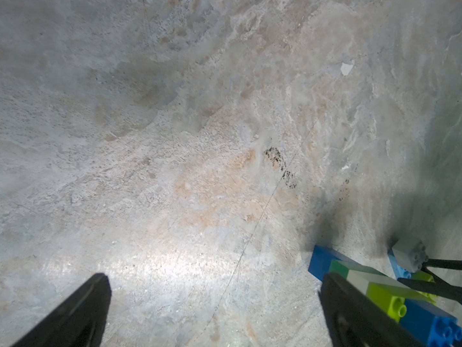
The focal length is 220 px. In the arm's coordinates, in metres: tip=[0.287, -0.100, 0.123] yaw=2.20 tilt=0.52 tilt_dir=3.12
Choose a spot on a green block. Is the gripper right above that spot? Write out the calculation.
Green block: pixel (344, 267)
Going straight down, the gripper lands at: (174, 207)
Gap right in the picture ≈ 0.158 m
Gap up in the picture ≈ -0.060 m
Picture right, in the arm's axes = (cos(yaw), sin(yaw)) = (cos(2.20), sin(2.20)) = (-0.589, 0.808)
Picture up, in the arm's axes = (-sin(yaw), cos(yaw)) = (-0.808, -0.589)
Move = gap right * picture right + gap up * picture up = 0.158 * (-0.589, 0.808) + (-0.060) * (-0.808, -0.589) = (-0.045, 0.163) m
Goal = tip + move = (0.287, -0.100) + (-0.045, 0.163) = (0.242, 0.063) m
Length of the move = sqrt((-0.045)^2 + 0.163^2) = 0.169 m
Lined up (within 0.02 m)? 0.169 >= 0.02, so no
